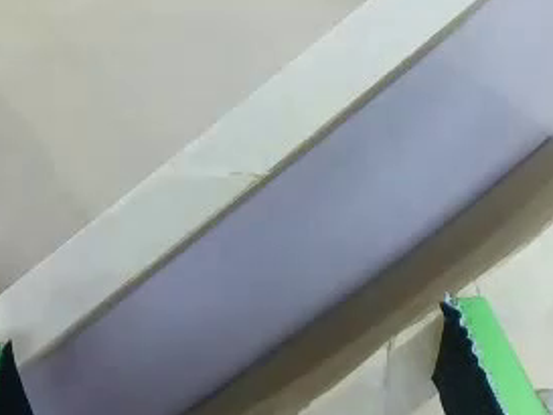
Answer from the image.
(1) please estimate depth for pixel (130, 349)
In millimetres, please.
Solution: The distance from the camera to pixel (130, 349) is 242 mm.
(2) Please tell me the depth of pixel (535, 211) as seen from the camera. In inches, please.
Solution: The range from the camera to pixel (535, 211) is 6.4 in.
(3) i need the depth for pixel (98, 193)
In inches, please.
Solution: From the lens, pixel (98, 193) is about 9.4 in away.
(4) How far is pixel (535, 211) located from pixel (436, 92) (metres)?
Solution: Measured in 3D, the distance from pixel (535, 211) to pixel (436, 92) is 0.086 m.
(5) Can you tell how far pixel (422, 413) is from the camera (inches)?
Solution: Pixel (422, 413) is at a depth of 9.4 in.
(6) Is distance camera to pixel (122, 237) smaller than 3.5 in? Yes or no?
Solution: no
